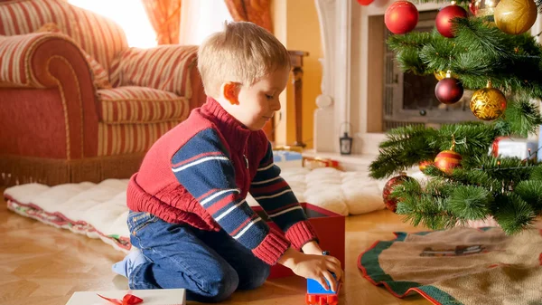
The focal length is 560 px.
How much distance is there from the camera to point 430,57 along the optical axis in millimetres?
1318

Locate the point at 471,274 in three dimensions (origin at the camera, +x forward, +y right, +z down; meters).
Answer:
(1.29, 0.46, 0.28)

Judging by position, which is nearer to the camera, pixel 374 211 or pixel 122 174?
pixel 374 211

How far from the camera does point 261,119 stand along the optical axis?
1.21m

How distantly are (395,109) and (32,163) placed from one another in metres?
2.06

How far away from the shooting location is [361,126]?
3420 millimetres

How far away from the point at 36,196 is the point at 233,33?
1321 mm

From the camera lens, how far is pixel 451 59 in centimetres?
130

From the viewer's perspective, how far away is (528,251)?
1.49 metres

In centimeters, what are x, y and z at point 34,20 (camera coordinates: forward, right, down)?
(288, -122, -68)

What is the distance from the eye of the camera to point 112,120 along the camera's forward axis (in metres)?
2.61

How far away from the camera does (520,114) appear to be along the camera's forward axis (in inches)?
52.2

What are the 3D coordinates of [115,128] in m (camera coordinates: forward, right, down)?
(2.66, -0.75, -0.12)

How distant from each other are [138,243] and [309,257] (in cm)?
46

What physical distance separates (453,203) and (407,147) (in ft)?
1.35

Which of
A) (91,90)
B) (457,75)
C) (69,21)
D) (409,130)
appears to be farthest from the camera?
(69,21)

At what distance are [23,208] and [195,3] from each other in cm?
254

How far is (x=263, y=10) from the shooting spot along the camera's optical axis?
3992 mm

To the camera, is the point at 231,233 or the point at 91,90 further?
the point at 91,90

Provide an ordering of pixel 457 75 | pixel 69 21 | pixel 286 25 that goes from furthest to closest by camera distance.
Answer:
pixel 286 25, pixel 69 21, pixel 457 75

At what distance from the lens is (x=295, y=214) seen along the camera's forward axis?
4.30ft

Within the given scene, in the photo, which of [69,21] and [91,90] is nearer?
[91,90]

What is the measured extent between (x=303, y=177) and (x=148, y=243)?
4.27ft
